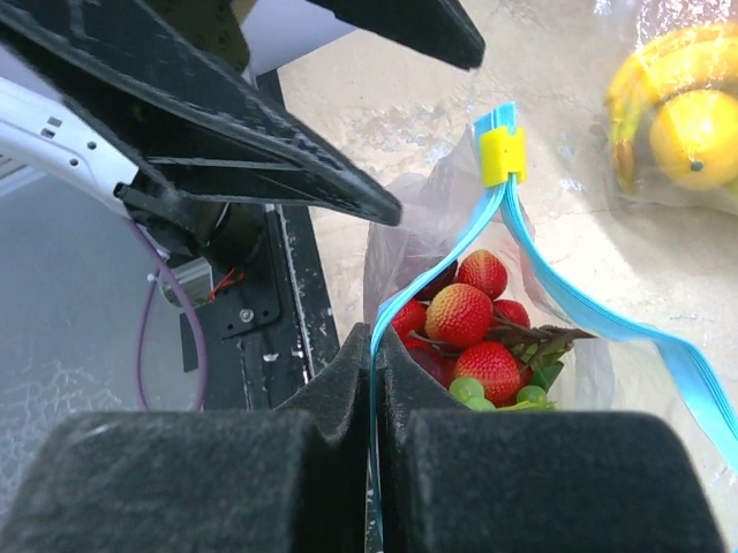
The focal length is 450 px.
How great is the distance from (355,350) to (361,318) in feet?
1.014

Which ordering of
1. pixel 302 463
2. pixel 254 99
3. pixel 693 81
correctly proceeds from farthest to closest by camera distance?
pixel 693 81 → pixel 254 99 → pixel 302 463

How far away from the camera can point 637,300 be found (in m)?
0.355

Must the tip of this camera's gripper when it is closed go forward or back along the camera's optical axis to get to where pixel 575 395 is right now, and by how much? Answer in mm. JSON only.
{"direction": "forward", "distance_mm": 191}

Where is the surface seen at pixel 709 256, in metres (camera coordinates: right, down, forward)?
(0.261, -0.021, 0.350)

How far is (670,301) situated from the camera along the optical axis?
34.7cm

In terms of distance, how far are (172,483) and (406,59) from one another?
0.568 metres

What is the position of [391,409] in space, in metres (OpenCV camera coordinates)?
(0.003, 0.022, 0.078)

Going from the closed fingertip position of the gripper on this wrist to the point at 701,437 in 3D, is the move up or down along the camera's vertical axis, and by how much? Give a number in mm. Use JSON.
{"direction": "down", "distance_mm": 91}

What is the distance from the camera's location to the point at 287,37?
59.3 cm

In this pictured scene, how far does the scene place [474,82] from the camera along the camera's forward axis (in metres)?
0.483

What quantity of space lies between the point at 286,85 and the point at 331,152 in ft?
1.666

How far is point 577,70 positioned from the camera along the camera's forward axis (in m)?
0.449

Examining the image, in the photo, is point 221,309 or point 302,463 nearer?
point 302,463

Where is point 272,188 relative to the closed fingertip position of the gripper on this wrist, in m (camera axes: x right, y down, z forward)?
(-0.034, -0.047, 0.002)

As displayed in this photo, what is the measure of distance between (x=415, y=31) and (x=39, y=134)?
0.317 metres

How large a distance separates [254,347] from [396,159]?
24.1 cm

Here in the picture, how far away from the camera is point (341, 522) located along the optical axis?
6.1cm

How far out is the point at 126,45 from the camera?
9.5 cm

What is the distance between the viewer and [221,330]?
456mm

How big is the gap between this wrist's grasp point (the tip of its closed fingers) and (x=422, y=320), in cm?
13.7

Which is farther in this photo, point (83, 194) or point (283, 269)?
point (83, 194)

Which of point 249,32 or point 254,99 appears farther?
point 249,32

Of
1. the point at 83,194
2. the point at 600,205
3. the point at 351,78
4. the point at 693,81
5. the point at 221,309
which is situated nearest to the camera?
the point at 693,81

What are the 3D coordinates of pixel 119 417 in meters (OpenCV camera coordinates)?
(-0.020, 0.010, 0.035)

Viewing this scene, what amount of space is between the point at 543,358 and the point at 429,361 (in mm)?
73

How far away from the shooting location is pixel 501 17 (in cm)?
50.5
